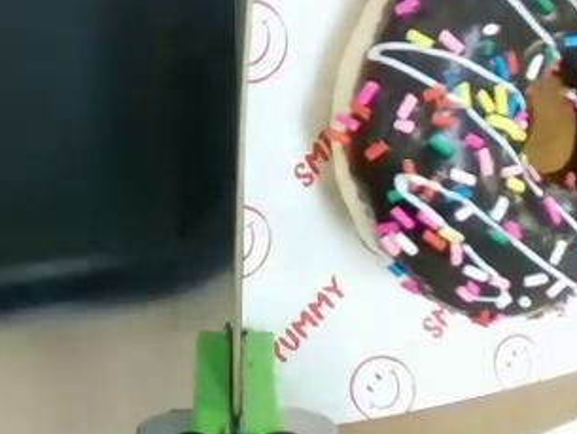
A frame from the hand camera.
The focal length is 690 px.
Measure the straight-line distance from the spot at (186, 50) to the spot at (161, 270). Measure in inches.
3.1 inches.
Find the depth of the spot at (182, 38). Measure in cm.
23.5 centimeters.
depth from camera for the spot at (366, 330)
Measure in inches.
6.9 inches.
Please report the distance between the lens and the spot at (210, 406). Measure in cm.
11.8 centimeters.
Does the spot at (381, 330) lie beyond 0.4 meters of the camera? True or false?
False.
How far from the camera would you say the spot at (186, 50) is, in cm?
23.6 centimeters.
